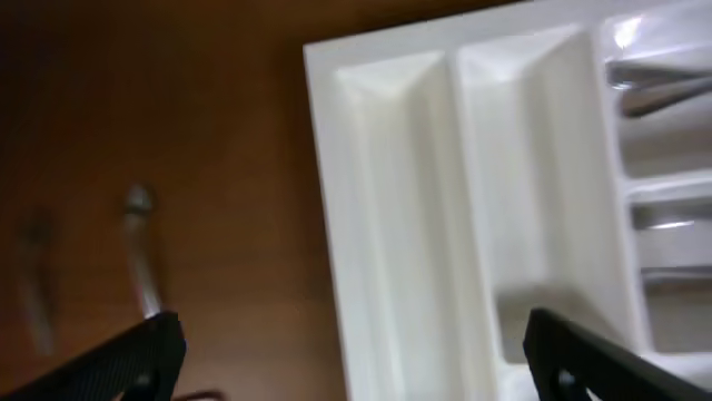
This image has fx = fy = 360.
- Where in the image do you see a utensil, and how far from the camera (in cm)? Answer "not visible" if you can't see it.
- (x=140, y=245), 30.9 centimeters
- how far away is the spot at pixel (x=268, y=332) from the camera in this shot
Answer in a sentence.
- The photo places the spot at pixel (x=268, y=332) at a depth of 29.1 centimeters.
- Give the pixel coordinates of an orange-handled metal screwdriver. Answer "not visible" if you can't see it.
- not visible
